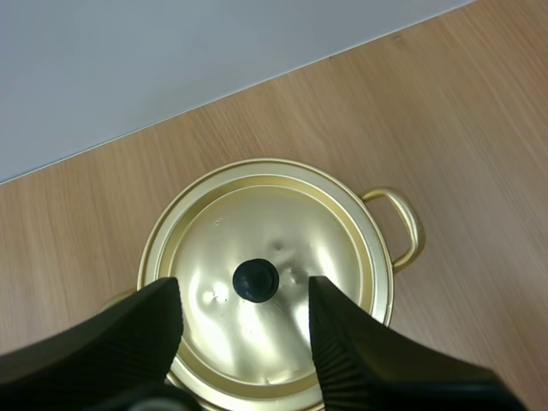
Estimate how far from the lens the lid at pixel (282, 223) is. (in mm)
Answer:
232 millimetres
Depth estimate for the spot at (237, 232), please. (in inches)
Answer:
9.3 inches
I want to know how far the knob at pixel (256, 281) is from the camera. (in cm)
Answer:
19.8 centimetres
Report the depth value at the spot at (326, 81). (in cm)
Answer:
32.8 centimetres
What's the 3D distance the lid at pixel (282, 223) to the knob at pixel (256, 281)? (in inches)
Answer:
1.9 inches
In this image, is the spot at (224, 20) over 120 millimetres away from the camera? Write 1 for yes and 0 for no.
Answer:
1
